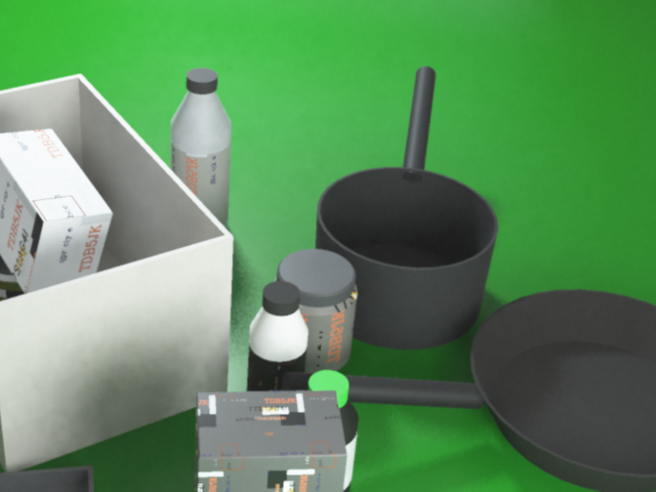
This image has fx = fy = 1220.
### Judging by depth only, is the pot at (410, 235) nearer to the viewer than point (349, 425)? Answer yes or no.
No.

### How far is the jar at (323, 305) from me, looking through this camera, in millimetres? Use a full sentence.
Seen from the camera, the jar at (323, 305) lies at a depth of 1042 mm.

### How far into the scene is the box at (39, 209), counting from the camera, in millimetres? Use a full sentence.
Measured from the camera, the box at (39, 209) is 981 mm away.

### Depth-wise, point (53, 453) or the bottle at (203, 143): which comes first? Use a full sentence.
Between point (53, 453) and the bottle at (203, 143), the one that comes first in depth is point (53, 453).

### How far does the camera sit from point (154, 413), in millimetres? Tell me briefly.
The z-distance from the camera to point (154, 413) is 1025 mm.

